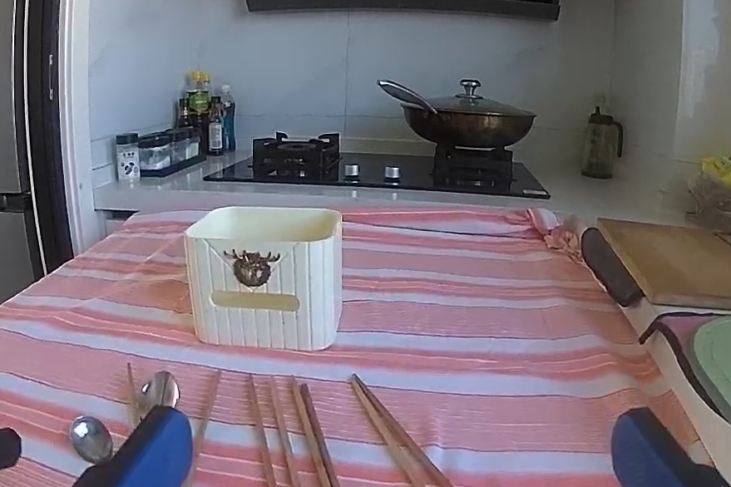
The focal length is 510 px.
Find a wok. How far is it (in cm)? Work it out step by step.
Pixel: (466, 119)
Endpoints: (404, 113), (532, 113)
Apparent size = 532 - 404 = 128 px
Physical size: about 29.3 cm
Depth = focal length * physical size / apparent size = 510 * 29.3 / 128 = 116.7 cm
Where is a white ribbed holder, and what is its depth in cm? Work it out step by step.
Pixel: (263, 269)
Endpoints: (188, 278), (341, 278)
Apparent size = 341 - 188 = 153 px
Physical size: about 16.6 cm
Depth = focal length * physical size / apparent size = 510 * 16.6 / 153 = 55.3 cm
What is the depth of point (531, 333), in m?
0.583
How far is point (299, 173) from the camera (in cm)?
117.9
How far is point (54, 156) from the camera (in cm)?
91.2
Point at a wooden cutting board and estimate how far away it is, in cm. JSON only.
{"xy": [679, 265], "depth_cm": 61.1}
